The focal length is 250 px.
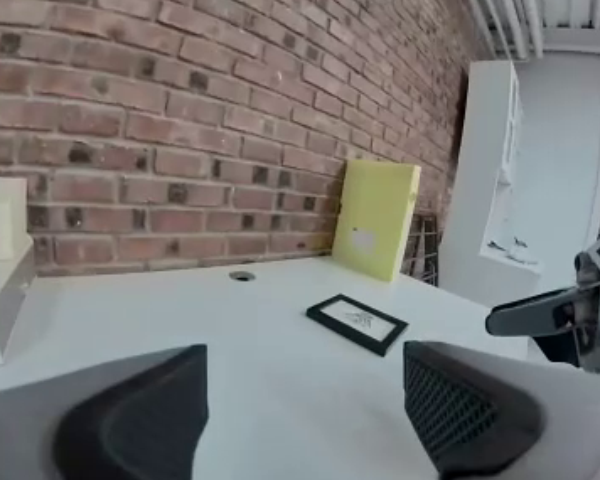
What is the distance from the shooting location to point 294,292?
0.529 m

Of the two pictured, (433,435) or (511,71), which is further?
(511,71)

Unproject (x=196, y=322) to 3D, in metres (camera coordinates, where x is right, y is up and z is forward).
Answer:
(-0.155, -0.125, 0.362)

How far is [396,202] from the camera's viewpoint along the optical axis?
640 mm

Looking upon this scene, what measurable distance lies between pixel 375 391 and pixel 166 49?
2.144ft

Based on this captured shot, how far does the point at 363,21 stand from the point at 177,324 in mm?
971

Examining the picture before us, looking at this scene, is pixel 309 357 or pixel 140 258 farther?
pixel 140 258

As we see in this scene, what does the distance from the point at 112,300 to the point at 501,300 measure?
5.481 feet

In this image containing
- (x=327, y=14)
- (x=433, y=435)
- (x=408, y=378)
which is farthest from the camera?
(x=327, y=14)

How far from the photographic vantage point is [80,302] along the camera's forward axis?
12.87 inches

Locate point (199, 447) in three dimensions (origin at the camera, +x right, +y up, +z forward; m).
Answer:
(-0.088, -0.181, 0.182)

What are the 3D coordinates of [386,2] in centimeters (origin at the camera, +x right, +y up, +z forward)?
(31.5, 87.7, 68.5)

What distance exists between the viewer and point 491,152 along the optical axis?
1171 millimetres

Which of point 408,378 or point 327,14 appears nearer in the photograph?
point 408,378

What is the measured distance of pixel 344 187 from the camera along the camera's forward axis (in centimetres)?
78.5

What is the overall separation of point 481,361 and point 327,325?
0.365 m

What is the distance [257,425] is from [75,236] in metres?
0.440

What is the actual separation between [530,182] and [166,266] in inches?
96.37

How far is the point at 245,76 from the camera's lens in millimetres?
496

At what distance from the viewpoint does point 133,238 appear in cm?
45.6

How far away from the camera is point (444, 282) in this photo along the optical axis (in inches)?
56.30

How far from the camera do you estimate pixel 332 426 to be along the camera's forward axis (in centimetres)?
22.6

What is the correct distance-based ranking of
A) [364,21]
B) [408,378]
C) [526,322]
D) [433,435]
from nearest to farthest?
[433,435] < [408,378] < [526,322] < [364,21]
